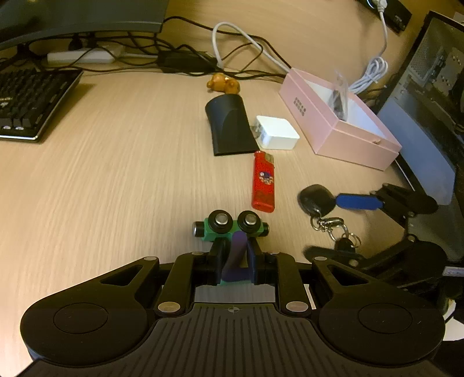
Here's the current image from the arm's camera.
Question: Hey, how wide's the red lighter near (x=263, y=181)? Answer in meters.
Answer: 0.024 meters

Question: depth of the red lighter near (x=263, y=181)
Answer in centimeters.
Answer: 22.5 centimeters

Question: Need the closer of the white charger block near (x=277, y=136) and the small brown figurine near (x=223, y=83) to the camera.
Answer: The white charger block

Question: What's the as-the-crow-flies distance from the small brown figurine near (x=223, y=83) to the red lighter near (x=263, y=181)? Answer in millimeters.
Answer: 200 millimeters

